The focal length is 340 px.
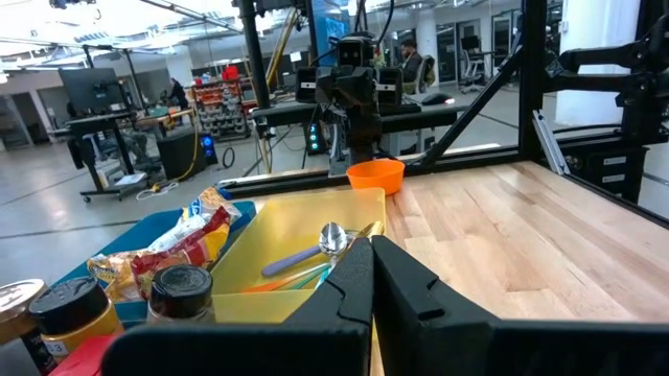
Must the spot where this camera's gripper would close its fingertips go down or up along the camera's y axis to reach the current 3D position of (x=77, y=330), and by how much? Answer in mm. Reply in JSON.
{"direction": "down", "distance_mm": 82}

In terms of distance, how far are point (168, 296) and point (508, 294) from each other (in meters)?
0.32

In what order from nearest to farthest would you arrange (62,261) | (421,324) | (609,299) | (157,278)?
(421,324) < (157,278) < (609,299) < (62,261)

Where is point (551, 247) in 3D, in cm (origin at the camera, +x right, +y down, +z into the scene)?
(26.6, 6.8, 41.7)

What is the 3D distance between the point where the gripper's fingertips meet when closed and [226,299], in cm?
25.4

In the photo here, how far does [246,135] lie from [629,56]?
187.00 inches

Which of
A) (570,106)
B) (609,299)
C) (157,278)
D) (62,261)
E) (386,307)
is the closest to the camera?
(386,307)

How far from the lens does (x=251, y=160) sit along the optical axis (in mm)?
4450

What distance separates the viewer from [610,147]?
0.71 meters

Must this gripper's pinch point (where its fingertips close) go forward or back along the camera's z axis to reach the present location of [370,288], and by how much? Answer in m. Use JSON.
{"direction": "back", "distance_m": 0.037}

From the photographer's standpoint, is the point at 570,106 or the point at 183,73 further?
the point at 183,73

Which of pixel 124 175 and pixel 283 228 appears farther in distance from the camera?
pixel 124 175

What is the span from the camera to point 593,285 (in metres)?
0.34

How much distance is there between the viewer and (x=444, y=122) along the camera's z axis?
4.078 ft

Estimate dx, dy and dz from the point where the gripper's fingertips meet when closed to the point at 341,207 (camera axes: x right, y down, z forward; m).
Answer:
(-0.004, 0.006, 0.444)

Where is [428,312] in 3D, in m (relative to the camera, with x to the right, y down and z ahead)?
(0.016, 0.022, 0.061)

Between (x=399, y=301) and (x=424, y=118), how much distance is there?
1.22m

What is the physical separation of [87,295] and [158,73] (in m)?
5.20

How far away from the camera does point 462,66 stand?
4242mm

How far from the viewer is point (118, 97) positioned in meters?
3.86

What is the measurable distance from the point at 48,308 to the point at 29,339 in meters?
0.04

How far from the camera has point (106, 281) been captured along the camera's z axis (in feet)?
1.32

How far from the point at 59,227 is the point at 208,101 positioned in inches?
93.17

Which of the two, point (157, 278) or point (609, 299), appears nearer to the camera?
point (157, 278)

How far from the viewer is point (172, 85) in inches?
178.29

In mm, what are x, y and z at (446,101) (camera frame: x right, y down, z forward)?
(431, -357, 1336)

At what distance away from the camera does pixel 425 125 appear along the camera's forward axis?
4.073 feet
